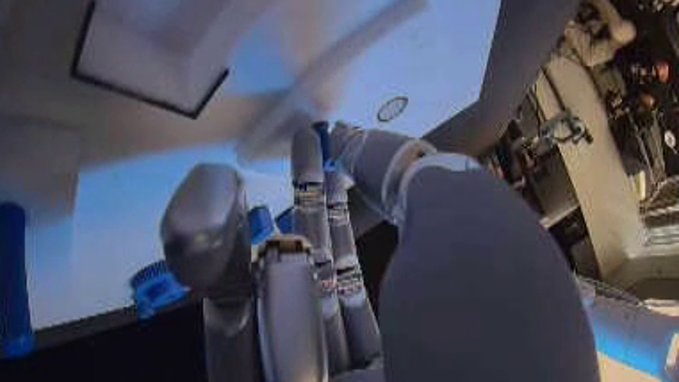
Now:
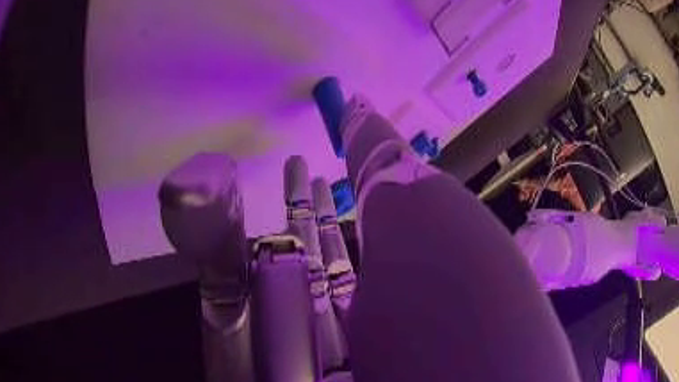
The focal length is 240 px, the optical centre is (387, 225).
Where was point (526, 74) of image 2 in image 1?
[438, 121]
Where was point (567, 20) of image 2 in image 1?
[505, 54]
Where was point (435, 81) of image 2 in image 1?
[242, 144]
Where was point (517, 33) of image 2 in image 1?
[412, 60]
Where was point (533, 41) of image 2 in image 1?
[447, 78]
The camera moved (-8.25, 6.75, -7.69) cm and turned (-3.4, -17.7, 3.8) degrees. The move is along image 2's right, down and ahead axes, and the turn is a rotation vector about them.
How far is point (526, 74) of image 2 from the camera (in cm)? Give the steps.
In image 1: (438, 121)
Lens distortion: too large to triangulate
Depth ~ 28.0 cm
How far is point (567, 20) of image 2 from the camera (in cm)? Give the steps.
In image 1: (505, 54)
Lens distortion: too large to triangulate
Depth ~ 20.2 cm
